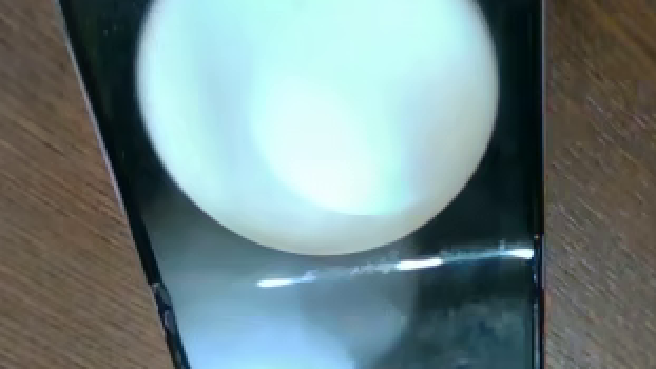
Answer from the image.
How far from point (334, 66) is point (498, 311), in meters?
=> Estimated: 0.056 meters.
Report the depth value at point (519, 315). Give it in meters.
=> It's 0.129 meters away.
What distance separates point (498, 311) from the camera, in meters?
=> That's 0.128 meters.
i need the depth for point (562, 355)
Give it in meters.
=> I'd estimate 0.140 meters.
nearer the camera? point (7, 241) or point (334, 66)
=> Point (334, 66).
Along the viewing direction, how far away is point (15, 76), in meters?
=> The depth is 0.120 meters.
Depth estimate for point (408, 100), please. Give it in meters.
=> 0.112 meters or so.
